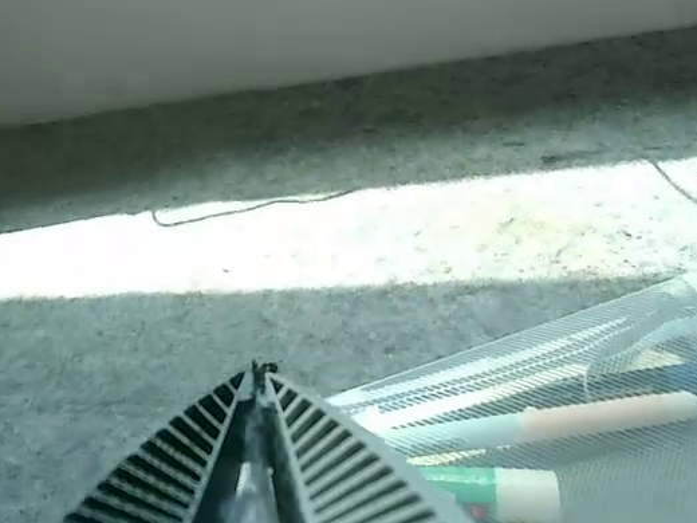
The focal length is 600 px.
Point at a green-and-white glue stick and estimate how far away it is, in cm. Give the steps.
Pixel: (508, 495)
Edge pixels: (489, 520), (493, 468)
Span in the image = √((493 − 489)² + (520 − 468)²) = 52 px
Actual span ≈ 1.8 cm
Depth = focal length × actual span ÷ span in the image = 600 × 1.8 ÷ 52 = 20.8 cm
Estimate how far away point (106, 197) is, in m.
0.438
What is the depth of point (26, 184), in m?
0.475
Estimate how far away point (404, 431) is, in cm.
26.1
